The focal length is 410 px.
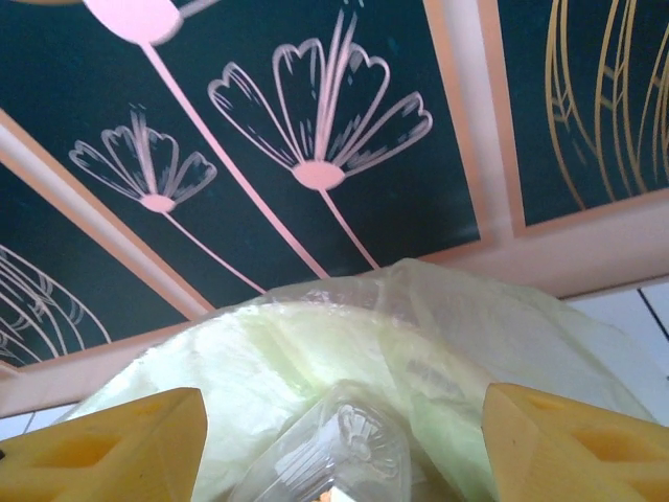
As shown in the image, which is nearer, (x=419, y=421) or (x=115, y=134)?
(x=419, y=421)

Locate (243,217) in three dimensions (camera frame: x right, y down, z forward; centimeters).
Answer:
(-8.5, -3.6, 38.5)

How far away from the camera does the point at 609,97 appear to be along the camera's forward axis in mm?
302

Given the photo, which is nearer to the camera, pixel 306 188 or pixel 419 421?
pixel 419 421

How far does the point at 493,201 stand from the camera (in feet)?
1.22

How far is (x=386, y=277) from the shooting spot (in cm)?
17.5

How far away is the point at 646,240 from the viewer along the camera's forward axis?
40.9 cm

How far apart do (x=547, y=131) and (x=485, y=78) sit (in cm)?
7.3

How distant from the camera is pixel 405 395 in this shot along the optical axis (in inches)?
8.30

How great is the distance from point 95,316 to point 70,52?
326 mm

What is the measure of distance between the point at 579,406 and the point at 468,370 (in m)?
0.06

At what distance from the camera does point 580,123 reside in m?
0.32

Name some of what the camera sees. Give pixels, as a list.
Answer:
- clear bottle [350, 429]

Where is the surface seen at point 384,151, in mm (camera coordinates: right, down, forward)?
(40, -84, 334)

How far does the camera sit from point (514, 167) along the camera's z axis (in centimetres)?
34.7

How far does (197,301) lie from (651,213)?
47.6 cm

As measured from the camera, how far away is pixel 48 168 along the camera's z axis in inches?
13.57
